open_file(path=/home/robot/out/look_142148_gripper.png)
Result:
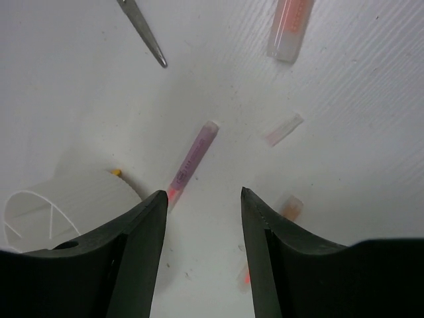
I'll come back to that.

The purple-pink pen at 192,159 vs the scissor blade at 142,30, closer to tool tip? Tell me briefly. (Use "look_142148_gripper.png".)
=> That's the purple-pink pen.
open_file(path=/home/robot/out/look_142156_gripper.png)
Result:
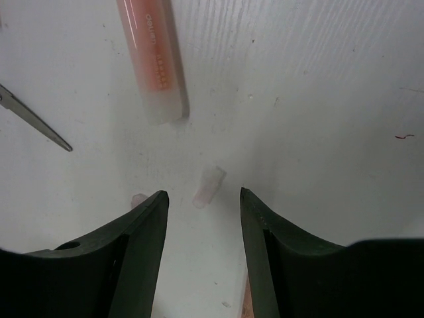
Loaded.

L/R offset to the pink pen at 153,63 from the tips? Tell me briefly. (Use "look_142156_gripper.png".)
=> Probably 2.5 centimeters left.
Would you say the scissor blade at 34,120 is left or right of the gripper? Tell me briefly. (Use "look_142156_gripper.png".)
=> I'm going with left.
